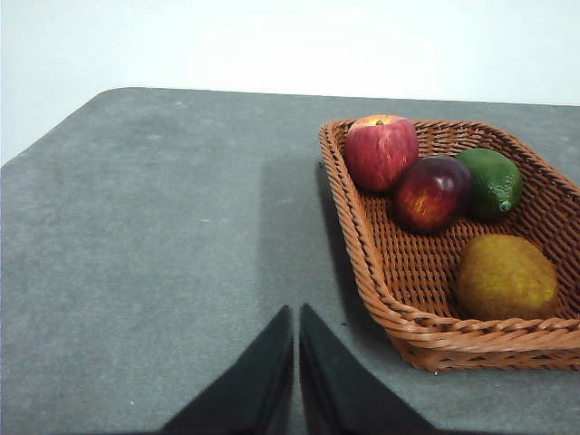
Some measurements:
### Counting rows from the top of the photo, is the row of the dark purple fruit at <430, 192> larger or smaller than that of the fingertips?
Smaller

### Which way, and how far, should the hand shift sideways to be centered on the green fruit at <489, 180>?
Right: 16.0 centimeters

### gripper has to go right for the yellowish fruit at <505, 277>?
Yes

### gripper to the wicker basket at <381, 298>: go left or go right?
Right

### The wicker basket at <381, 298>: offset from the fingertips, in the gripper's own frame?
Right: 4.2 centimeters, down: 4.1 centimeters, forward: 7.6 centimeters

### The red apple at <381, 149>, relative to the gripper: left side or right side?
Right

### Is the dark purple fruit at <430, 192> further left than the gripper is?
No

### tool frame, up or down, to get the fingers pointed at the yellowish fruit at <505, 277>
Down

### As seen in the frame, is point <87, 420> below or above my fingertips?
Below

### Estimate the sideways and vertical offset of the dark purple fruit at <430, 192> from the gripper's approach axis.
Right: 10.3 centimeters, down: 2.3 centimeters

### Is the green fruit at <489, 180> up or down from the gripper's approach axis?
Down

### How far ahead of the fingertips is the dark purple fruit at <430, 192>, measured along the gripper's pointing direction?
20.2 centimeters

